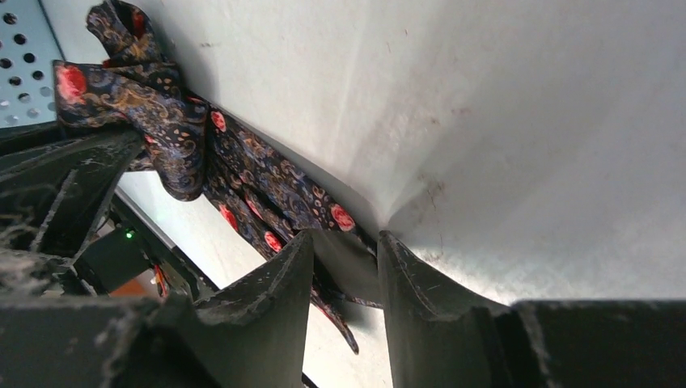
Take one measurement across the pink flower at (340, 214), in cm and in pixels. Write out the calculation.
Actual size ≈ 1.3 cm
Endpoints: (334, 205), (350, 230)
Size in the image = √((350 - 334)² + (230 - 205)²) = 30 px
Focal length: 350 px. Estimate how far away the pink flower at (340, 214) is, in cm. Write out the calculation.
Depth = focal length × actual size / size in the image = 350 × 1.3 / 30 = 15.2 cm
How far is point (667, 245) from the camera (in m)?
0.09
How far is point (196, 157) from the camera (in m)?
0.19
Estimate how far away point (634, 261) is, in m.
0.09
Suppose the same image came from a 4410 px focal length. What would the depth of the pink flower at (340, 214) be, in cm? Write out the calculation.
Depth = focal length × actual size / size in the image = 4410 × 1.3 / 30 = 191.1 cm
